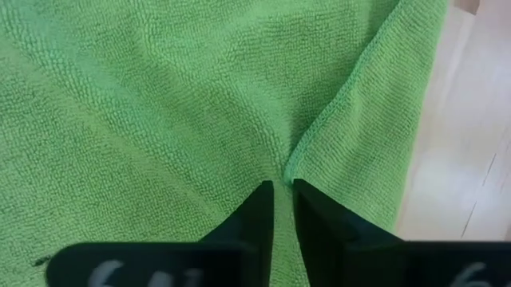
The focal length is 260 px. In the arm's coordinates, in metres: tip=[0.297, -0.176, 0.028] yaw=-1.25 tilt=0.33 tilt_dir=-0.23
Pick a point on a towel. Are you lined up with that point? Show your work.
Towel: pixel (281, 177)
Going straight down, the gripper lands at: (269, 180)
Error right in the image ≈ 0.006 m
Error up in the image ≈ 0.001 m
Image right, in the arm's axes = (cos(yaw), sin(yaw)) = (cos(-1.25), sin(-1.25)) = (0.315, -0.949)
Image up, in the arm's axes = (-sin(yaw), cos(yaw)) = (0.949, 0.315)
Move = error right × image right + error up × image up = 0.006 × (0.315, -0.949) + 0.001 × (0.949, 0.315) = (0.003, -0.005) m
Goal = tip + move = (0.297, -0.176) + (0.003, -0.005) = (0.300, -0.181) m
Length of the move = √(0.003² + (-0.005)²) = 0.006 m
Lined up (within 0.02 m)? 0.006 < 0.02, so yes
